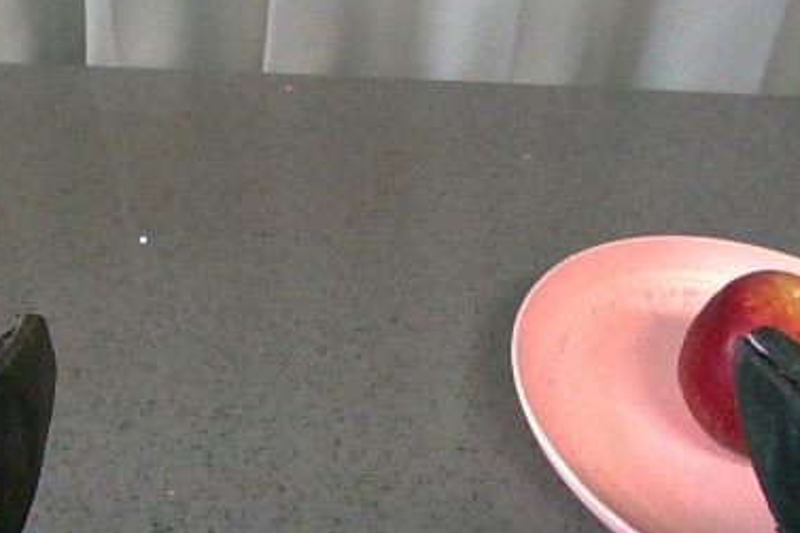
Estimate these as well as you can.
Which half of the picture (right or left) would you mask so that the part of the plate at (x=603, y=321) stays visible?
left

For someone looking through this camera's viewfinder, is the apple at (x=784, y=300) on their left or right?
right

